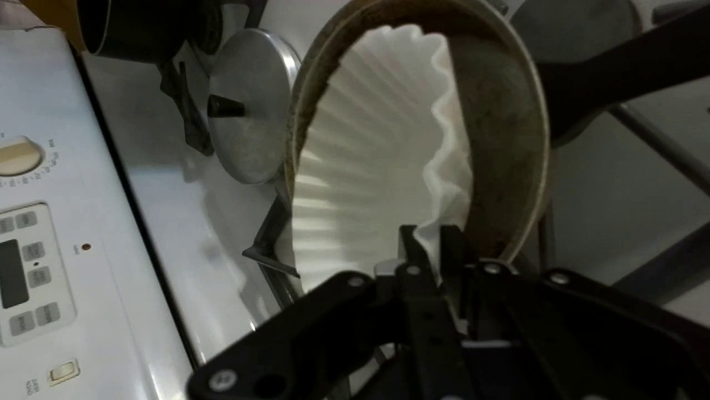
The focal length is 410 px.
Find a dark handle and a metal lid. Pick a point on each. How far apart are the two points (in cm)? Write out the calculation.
Dark handle: pixel (662, 59), depth ≈ 13.1 cm
Metal lid: pixel (257, 63), depth ≈ 40.0 cm
Difference in the image plane ≈ 21.6 cm
Depth difference = 40.0 − 13.1 = 26.9 cm
Distance = √(difference in the image plane² + depth difference²) = √(21.6² + 26.9²) = 34.5 cm
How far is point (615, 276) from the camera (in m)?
0.225
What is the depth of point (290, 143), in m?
0.265
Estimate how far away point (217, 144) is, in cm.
45.7
